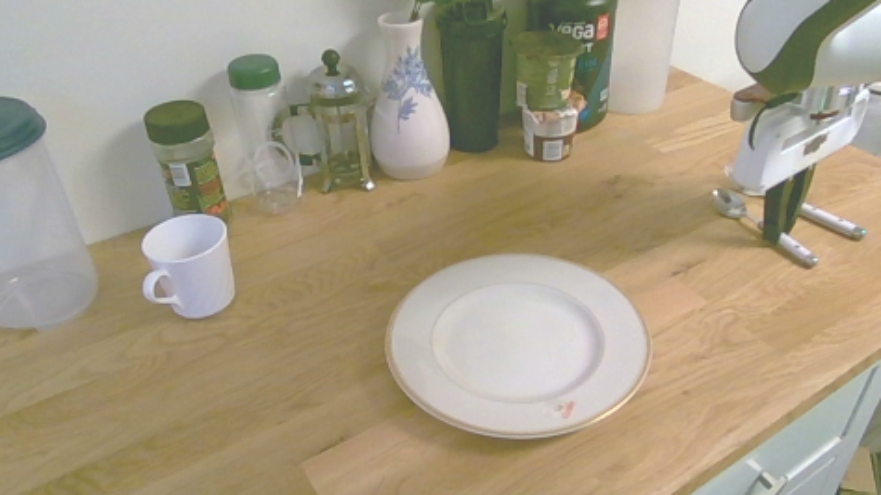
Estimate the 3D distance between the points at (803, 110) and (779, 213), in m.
0.127
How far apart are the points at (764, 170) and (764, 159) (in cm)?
1.3
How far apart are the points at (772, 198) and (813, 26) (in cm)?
28.8
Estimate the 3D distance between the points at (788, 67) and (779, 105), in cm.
13.5
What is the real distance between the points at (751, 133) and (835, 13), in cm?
19.0
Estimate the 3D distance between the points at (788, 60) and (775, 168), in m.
0.178
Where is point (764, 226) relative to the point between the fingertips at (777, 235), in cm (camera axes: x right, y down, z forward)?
-2.1, -1.0, -1.5
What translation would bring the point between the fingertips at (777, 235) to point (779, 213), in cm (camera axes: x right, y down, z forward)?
-1.6, -2.4, -4.3
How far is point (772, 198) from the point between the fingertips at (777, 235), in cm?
6.6
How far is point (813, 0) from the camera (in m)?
0.561
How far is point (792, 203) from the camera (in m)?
0.848
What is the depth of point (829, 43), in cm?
58.4
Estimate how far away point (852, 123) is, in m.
0.822
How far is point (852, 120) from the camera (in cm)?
81.8
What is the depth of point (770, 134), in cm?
72.2
